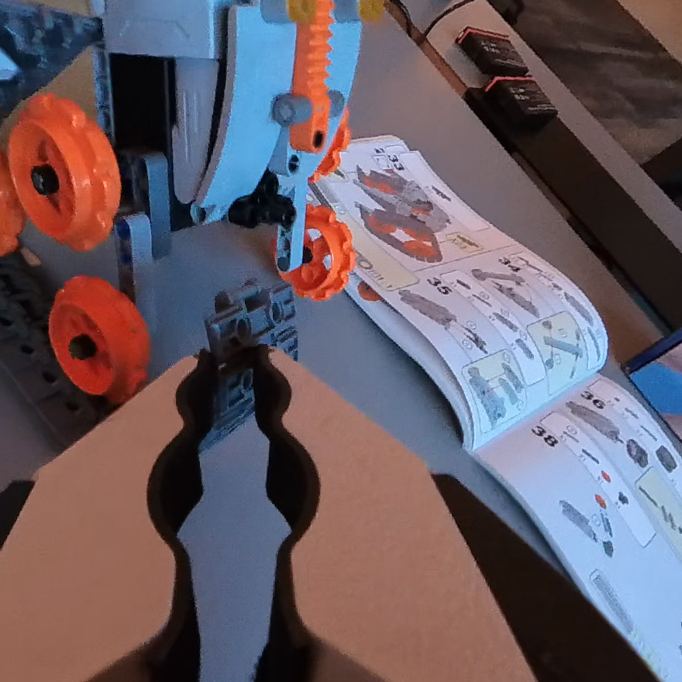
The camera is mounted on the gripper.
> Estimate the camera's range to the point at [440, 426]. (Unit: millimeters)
Roughly 281 millimeters
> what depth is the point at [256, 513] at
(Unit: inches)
Roughly 8.1 inches
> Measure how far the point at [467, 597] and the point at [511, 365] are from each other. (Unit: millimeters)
Roughly 235 millimeters
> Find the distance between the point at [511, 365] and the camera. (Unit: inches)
Roughly 11.9 inches
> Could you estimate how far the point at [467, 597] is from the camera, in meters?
Roughly 0.076 meters
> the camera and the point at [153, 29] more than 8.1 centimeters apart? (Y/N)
Y
